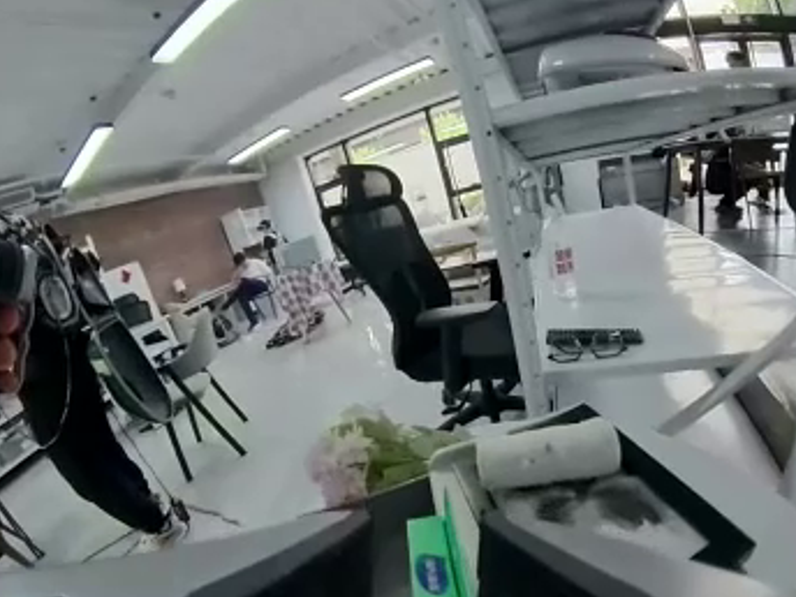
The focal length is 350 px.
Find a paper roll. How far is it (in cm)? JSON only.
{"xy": [549, 450], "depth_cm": 19.5}
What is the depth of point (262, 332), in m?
4.512
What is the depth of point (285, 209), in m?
5.357
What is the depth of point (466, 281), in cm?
223.7
